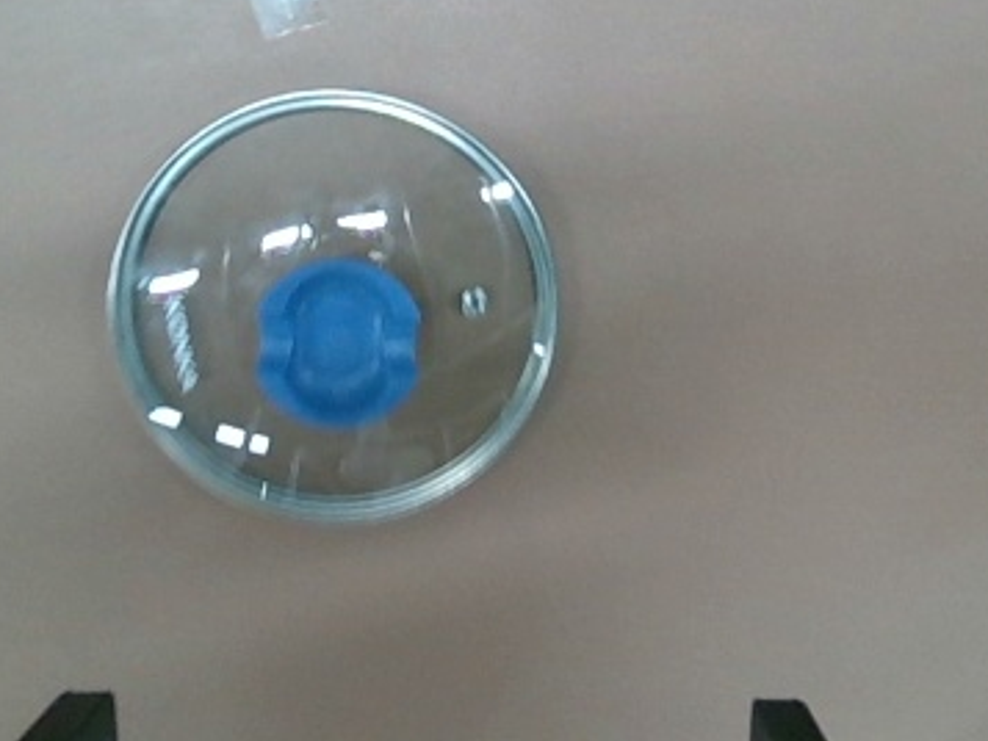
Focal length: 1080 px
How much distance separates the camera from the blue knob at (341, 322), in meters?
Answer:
0.379
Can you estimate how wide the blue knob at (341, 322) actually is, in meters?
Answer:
0.054
